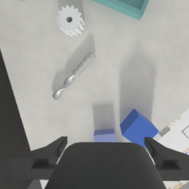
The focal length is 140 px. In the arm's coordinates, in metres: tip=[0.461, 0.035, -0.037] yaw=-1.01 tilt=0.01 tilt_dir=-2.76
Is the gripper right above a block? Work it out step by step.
Block: pixel (104, 135)
Where the gripper would land: (105, 119)
Error right in the picture ~ -0.002 m
Error up in the picture ~ -0.018 m
Picture right, in the arm's axes = (cos(yaw), sin(yaw)) = (cos(-1.01), sin(-1.01)) = (0.532, -0.847)
Picture up, in the arm's axes = (-sin(yaw), cos(yaw)) = (0.847, 0.532)
Move = error right * picture right + error up * picture up = -0.002 * (0.532, -0.847) + (-0.018) * (0.847, 0.532) = (-0.016, -0.008) m
Target = tip + move = (0.461, 0.035) + (-0.016, -0.008) = (0.445, 0.027) m
Length of the move = sqrt((-0.016)**2 + (-0.008)**2) = 0.018 m
Lined up (within 0.02 m)? 0.018 < 0.02, so yes
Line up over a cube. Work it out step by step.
Cube: pixel (137, 128)
Where the gripper would land: (105, 119)
Error right in the picture ~ 0.041 m
Error up in the picture ~ 0.000 m
Picture right, in the arm's axes = (cos(yaw), sin(yaw)) = (cos(-1.01), sin(-1.01)) = (0.532, -0.847)
Picture up, in the arm's axes = (-sin(yaw), cos(yaw)) = (0.847, 0.532)
Move = error right * picture right + error up * picture up = 0.041 * (0.532, -0.847) + 0.000 * (0.847, 0.532) = (0.022, -0.035) m
Target = tip + move = (0.461, 0.035) + (0.022, -0.035) = (0.483, 0.000) m
Length of the move = sqrt(0.022**2 + (-0.035)**2) = 0.041 m
Lined up before moving (within 0.02 m)? 0.041 >= 0.02, so no
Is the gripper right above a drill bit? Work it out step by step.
Drill bit: pixel (76, 72)
Where the gripper would land: (105, 119)
Error right in the picture ~ -0.041 m
Error up in the picture ~ 0.070 m
Picture right, in the arm's axes = (cos(yaw), sin(yaw)) = (cos(-1.01), sin(-1.01)) = (0.532, -0.847)
Picture up, in the arm's axes = (-sin(yaw), cos(yaw)) = (0.847, 0.532)
Move = error right * picture right + error up * picture up = -0.041 * (0.532, -0.847) + 0.070 * (0.847, 0.532) = (0.037, 0.072) m
Target = tip + move = (0.461, 0.035) + (0.037, 0.072) = (0.498, 0.107) m
Length of the move = sqrt(0.037**2 + 0.072**2) = 0.081 m
Lined up (within 0.02 m)? 0.081 >= 0.02, so no
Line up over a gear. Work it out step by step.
Gear: pixel (67, 17)
Where the gripper would land: (105, 119)
Error right in the picture ~ -0.048 m
Error up in the picture ~ 0.138 m
Picture right, in the arm's axes = (cos(yaw), sin(yaw)) = (cos(-1.01), sin(-1.01)) = (0.532, -0.847)
Picture up, in the arm's axes = (-sin(yaw), cos(yaw)) = (0.847, 0.532)
Move = error right * picture right + error up * picture up = -0.048 * (0.532, -0.847) + 0.138 * (0.847, 0.532) = (0.091, 0.114) m
Target = tip + move = (0.461, 0.035) + (0.091, 0.114) = (0.552, 0.149) m
Length of the move = sqrt(0.091**2 + 0.114**2) = 0.146 m
Lined up before moving (within 0.02 m)? 0.146 >= 0.02, so no
